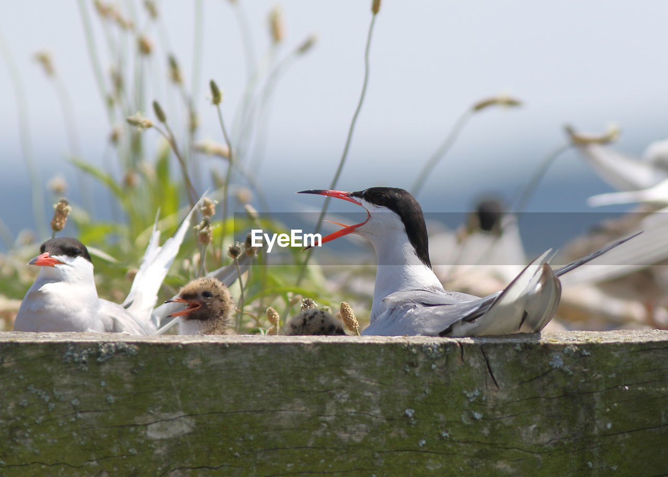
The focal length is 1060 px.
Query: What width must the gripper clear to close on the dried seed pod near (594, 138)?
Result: Probably around 0.007 m.
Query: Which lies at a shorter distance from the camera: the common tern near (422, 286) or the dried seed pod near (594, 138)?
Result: The common tern.
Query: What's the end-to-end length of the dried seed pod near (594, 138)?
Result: Around 0.039 m, longest side.
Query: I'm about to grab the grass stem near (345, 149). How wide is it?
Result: Something like 0.003 m.
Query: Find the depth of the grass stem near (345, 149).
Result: That's 0.724 m.
